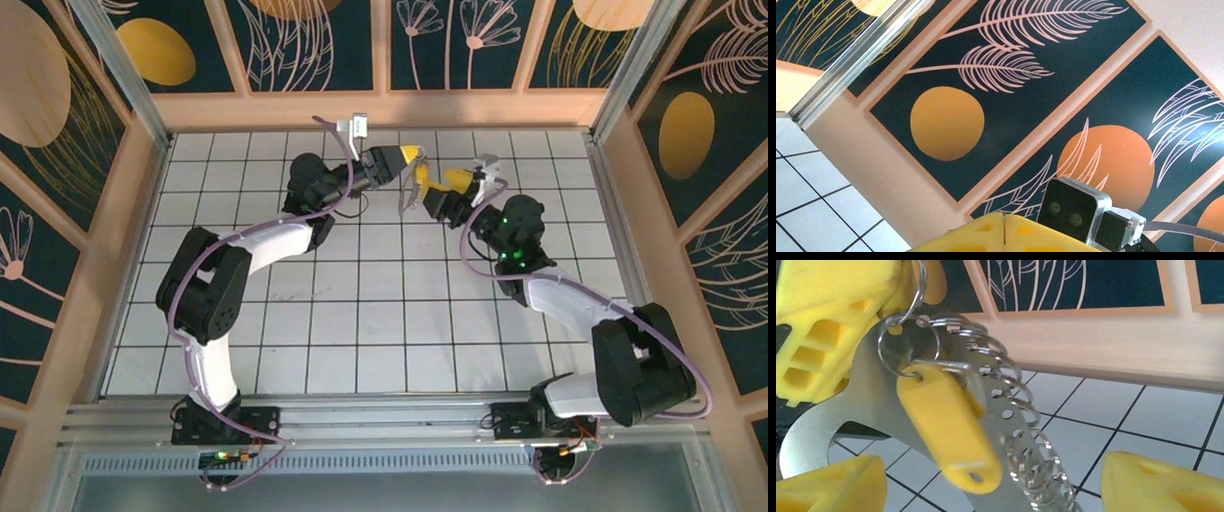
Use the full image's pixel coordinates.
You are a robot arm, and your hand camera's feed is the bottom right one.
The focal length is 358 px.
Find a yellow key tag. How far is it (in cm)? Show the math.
Location: (950, 429)
Opposite edges: (916, 364), (990, 491)
Size in the image = √((990 - 916)² + (491 - 364)²) = 147 px
Real size ≈ 4.0 cm
Distance = focal length · real size / size in the image = 358 · 4.0 / 147 = 9.7 cm
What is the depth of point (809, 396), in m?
0.124
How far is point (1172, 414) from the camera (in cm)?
44.8
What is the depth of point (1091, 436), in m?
0.466
